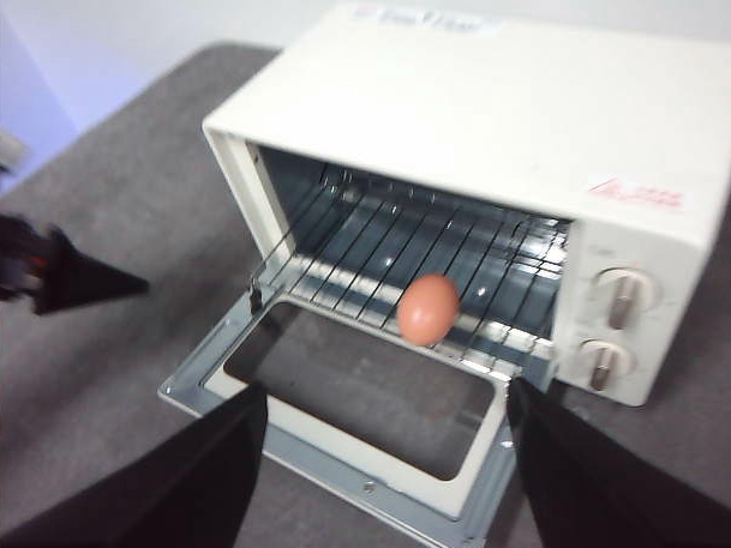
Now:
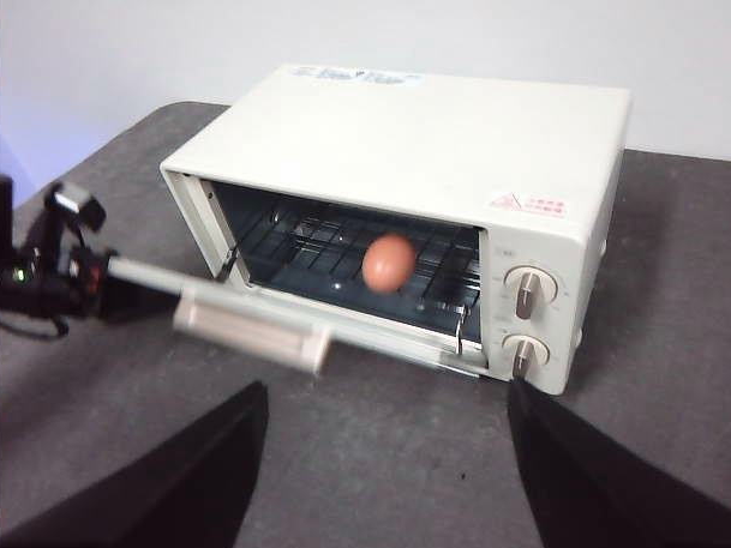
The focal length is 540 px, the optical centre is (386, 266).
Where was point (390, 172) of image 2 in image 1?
[464, 145]
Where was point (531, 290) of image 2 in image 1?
[629, 299]
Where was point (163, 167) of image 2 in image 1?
[206, 126]
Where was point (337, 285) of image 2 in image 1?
[387, 261]
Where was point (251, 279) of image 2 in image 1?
[297, 249]
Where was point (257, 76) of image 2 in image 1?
[305, 18]
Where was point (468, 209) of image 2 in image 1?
[560, 196]
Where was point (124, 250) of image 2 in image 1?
[163, 207]
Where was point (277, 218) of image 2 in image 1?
[326, 183]
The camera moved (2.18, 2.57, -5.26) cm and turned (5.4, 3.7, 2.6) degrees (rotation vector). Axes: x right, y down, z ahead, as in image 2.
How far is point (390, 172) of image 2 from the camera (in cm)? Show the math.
Same point in image 1: (464, 145)
Lens distortion: small
Corrected for the turn = (464, 145) rotated by (-5.4, -3.7, -2.6) degrees = (423, 196)
Disparity in x = 423 - 390 = 33 px
Pixels from centre = 423 - 386 = 37 px
Depth = (focal length * move right - pixels from centre * move ahead) / disparity = (540 * 2.18 - 37 * (-5.26)) / 33 = (1177.2 - (-194.62)) / 33 = 1371.82 / 33 = 41.6 cm
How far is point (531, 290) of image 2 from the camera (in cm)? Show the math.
Same point in image 1: (629, 299)
Lens distortion: small
Corrected for the turn = (629, 299) rotated by (-5.4, -3.7, -2.6) degrees = (593, 339)
Disparity in x = 593 - 531 = 62 px
Pixels from centre = 593 - 386 = 207 px
Depth = (focal length * move right - pixels from centre * move ahead) / disparity = (540 * 2.18 - 207 * (-5.26)) / 62 = (1177.2 - (-1088.82)) / 62 = 2266.02 / 62 = 36.5 cm
